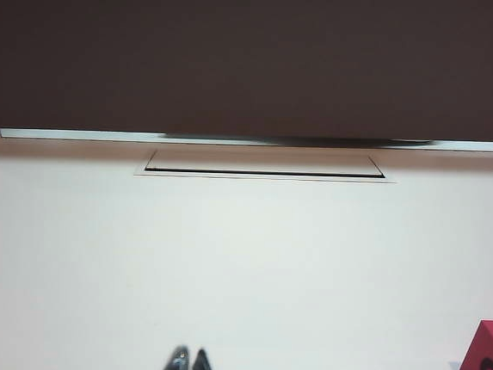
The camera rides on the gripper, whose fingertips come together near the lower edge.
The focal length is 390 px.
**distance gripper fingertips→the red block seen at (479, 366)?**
0.260 m.

